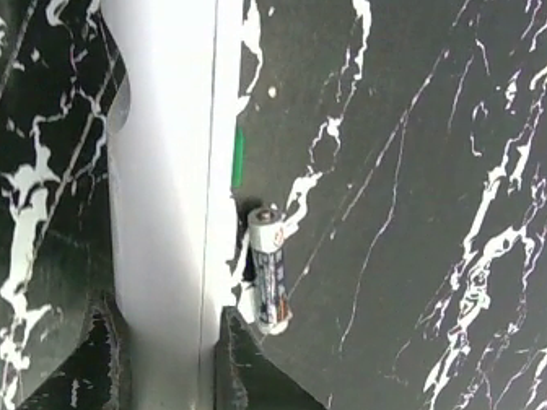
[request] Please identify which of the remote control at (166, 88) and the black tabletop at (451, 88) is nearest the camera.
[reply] The remote control
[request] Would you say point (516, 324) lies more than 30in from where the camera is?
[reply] No
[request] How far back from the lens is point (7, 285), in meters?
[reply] 0.146m
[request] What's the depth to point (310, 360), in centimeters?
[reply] 23.7cm
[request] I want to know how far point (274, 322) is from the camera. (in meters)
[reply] 0.201m
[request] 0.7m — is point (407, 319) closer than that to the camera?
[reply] Yes
